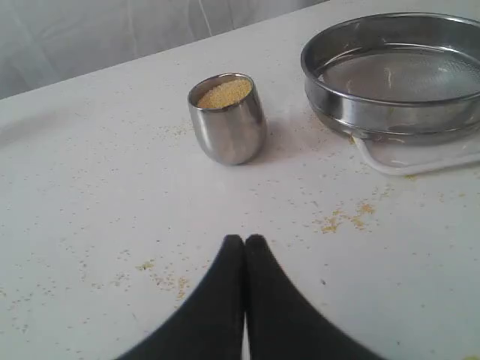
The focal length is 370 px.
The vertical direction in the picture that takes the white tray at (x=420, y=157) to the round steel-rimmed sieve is up.
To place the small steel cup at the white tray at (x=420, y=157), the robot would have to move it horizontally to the right in the image.
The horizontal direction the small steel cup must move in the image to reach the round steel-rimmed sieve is right.
